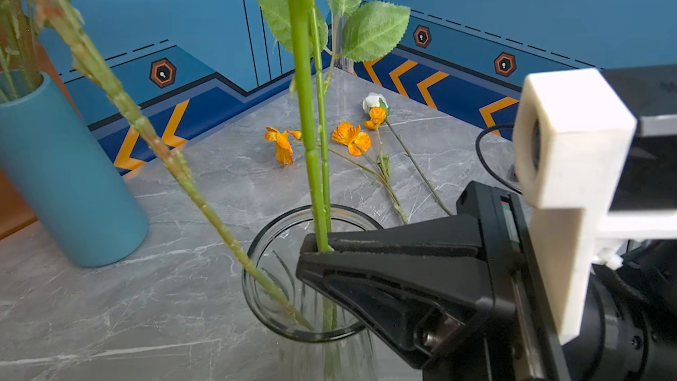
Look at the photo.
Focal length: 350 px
Can u tell how long the blue vase seen at (47, 153) is
[centimeters]
Approx. 20.5 centimeters
I need to know which of the blue vase seen at (47, 153) and the green stem seen at (432, 189) is farther from the camera.
The green stem
